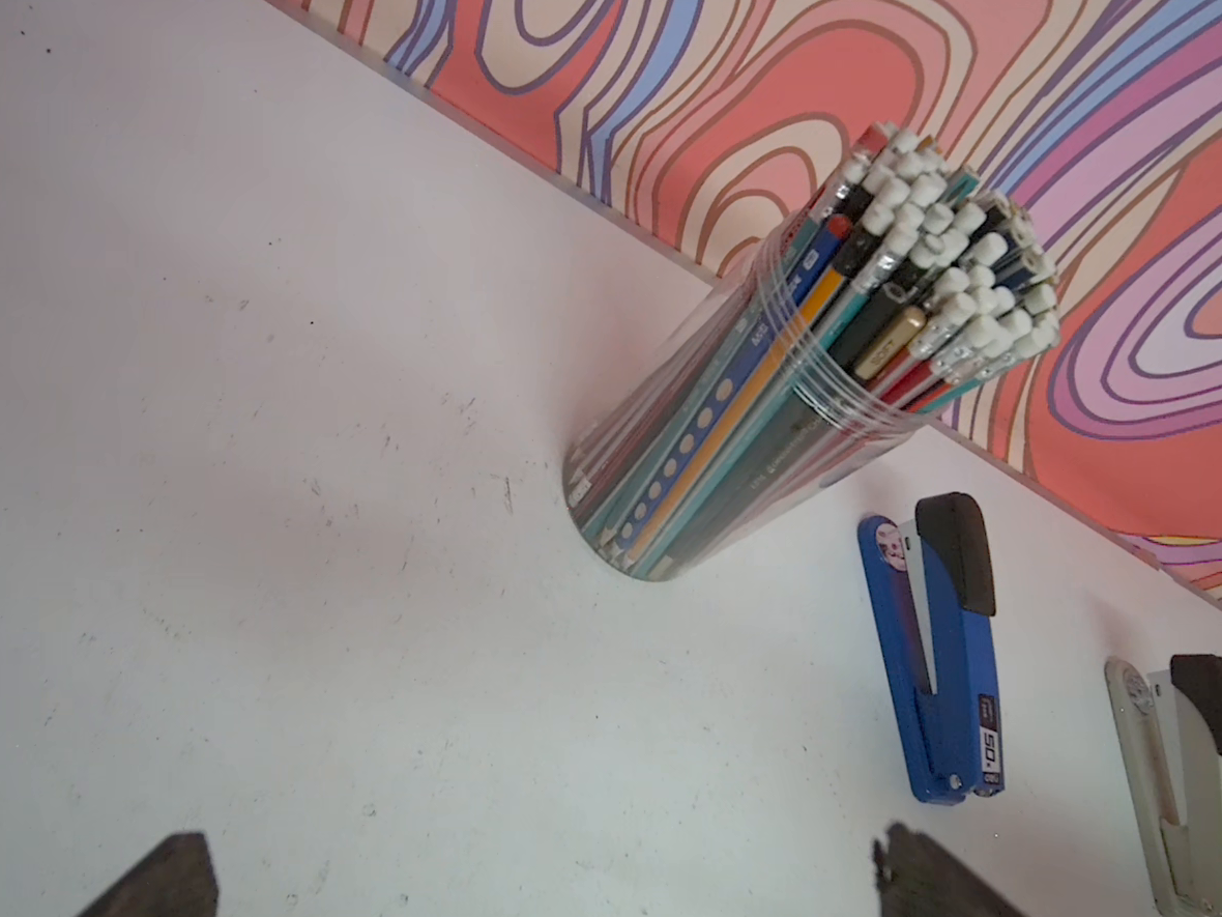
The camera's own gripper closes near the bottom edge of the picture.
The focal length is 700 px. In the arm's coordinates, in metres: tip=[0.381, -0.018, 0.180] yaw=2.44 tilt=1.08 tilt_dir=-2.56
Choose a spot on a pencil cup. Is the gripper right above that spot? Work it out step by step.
Pencil cup: at (747, 424)
Where the gripper would land: (299, 907)
Offset right in the image ≈ 0.109 m
Offset up in the image ≈ 0.136 m
Image right, in the arm's axes = (cos(yaw), sin(yaw)) = (cos(2.44), sin(2.44)) = (-0.764, 0.645)
Image up, in the arm's axes = (-sin(yaw), cos(yaw)) = (-0.645, -0.764)
Move = offset right × image right + offset up × image up = 0.109 × (-0.764, 0.645) + 0.136 × (-0.645, -0.764) = (-0.171, -0.034) m
New position = tip + move = (0.381, -0.018) + (-0.171, -0.034) = (0.210, -0.052) m
Length of the move = √((-0.171)² + (-0.034)²) = 0.174 m
Lined up (within 0.02 m)? 0.174 ≥ 0.02, so no
